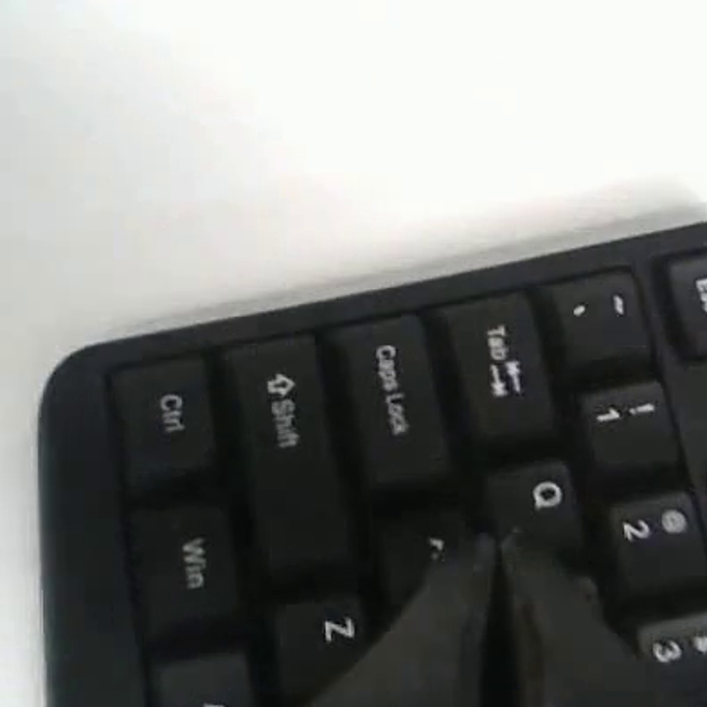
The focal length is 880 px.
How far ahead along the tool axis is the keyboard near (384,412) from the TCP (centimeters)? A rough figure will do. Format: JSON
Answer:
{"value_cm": 4}
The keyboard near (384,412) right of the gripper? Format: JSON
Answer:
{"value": false}
